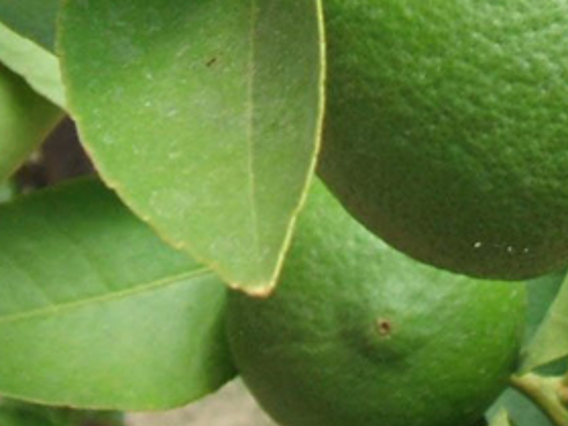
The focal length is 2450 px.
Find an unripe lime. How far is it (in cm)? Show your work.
Position in the image: (373, 341)
Edges: (229, 312), (509, 369)
Size in pixels = sqrt((509 - 229)^2 + (369 - 312)^2) = 286 px
Real size ≈ 5.2 cm
Distance from the camera = focal length * real size / size in pixels = 2450 * 5.2 / 286 = 44.5 cm
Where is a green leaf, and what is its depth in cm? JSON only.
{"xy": [208, 58], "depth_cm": 35.9}
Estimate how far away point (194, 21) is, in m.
0.36
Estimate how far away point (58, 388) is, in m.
0.45
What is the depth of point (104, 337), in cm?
45.9
